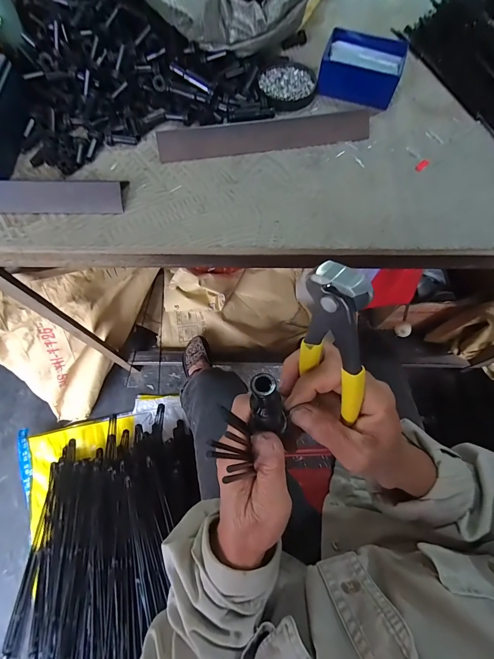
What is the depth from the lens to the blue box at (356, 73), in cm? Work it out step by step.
Edges: (322, 58), (400, 76)
Actual size across the line of sight ≈ 11.6 cm
Apparent size = √((400 - 322)² + (76 - 58)²) = 80 px
Focal length ≈ 320 px
Depth = focal length · actual size / apparent size = 320 · 11.6 / 80 = 46.4 cm
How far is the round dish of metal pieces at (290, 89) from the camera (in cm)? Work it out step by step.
Edges: (258, 86), (316, 86)
Actual size across the line of sight ≈ 8.5 cm
Apparent size = 316 - 258 = 58 px
Depth = focal length · actual size / apparent size = 320 · 8.5 / 58 = 46.9 cm
